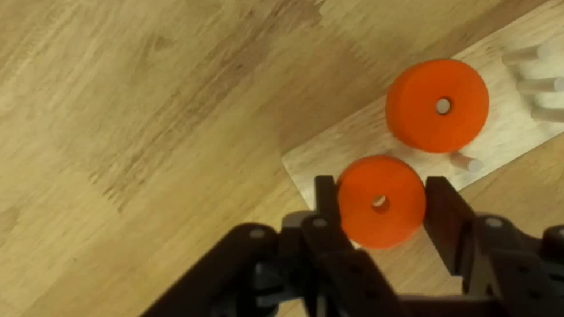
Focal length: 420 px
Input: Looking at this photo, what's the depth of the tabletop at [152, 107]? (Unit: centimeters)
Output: approx. 19.6 cm
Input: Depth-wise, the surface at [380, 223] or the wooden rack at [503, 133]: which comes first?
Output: the surface at [380, 223]
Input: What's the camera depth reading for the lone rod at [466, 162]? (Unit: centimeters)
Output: approx. 17.6 cm
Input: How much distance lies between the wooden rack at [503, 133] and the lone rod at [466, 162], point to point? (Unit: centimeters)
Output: approx. 2.9 cm
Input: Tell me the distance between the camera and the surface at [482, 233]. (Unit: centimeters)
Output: approx. 11.7 cm
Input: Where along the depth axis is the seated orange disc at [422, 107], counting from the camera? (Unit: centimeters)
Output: approx. 15.7 cm
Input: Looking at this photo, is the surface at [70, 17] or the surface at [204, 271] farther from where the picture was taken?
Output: the surface at [70, 17]
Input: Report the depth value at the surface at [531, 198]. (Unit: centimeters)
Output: approx. 19.6 cm
